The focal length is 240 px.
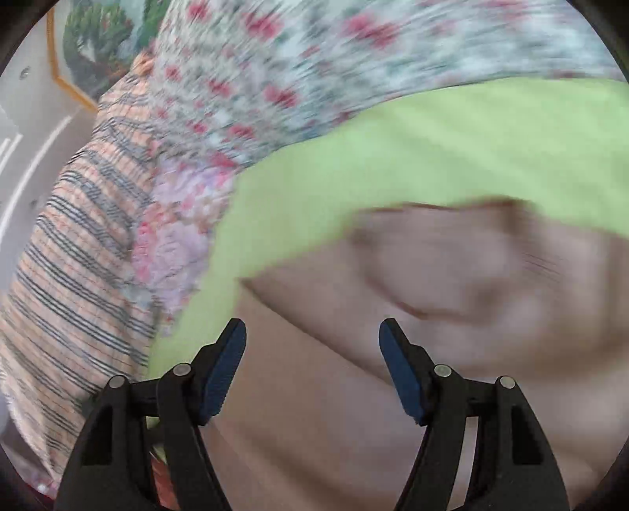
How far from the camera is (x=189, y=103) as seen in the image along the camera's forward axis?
0.328 m

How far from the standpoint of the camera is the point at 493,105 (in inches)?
5.01

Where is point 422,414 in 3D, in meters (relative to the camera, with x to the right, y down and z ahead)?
(0.034, 0.047, 0.061)

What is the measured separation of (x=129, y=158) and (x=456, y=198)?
64.3 centimetres

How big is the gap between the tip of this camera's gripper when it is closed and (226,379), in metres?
0.060

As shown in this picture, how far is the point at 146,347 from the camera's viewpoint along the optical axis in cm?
49.0

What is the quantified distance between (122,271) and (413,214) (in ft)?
2.097

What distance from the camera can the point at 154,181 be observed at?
18.75 inches

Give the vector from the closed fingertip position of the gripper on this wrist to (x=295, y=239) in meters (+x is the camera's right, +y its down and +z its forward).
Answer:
(-0.020, -0.063, 0.137)

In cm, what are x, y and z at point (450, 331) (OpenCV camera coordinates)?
(8.2, 4.0, 12.6)

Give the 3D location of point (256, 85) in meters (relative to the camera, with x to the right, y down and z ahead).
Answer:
(-0.076, -0.238, 0.259)

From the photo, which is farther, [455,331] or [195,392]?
[455,331]

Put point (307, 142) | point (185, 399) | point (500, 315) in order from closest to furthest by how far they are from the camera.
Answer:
point (185, 399), point (500, 315), point (307, 142)

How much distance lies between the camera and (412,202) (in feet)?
0.577

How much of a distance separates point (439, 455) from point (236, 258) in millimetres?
359

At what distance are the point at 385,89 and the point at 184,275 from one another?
49.6 cm

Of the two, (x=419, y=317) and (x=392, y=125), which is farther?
(x=392, y=125)

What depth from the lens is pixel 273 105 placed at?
0.284m

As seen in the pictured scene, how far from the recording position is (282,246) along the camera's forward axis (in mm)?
281

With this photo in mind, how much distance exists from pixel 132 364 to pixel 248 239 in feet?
1.522

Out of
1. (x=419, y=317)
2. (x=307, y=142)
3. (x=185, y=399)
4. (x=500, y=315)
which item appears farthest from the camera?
(x=307, y=142)

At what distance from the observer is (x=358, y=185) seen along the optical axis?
221 millimetres

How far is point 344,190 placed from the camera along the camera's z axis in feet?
0.759

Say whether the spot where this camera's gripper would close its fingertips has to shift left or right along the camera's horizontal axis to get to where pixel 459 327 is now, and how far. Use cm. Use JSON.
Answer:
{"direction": "right", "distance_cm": 8.6}

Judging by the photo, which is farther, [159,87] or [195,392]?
[159,87]

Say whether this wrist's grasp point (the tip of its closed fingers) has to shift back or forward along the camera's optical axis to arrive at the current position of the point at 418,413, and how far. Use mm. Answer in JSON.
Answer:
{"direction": "back", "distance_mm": 67}
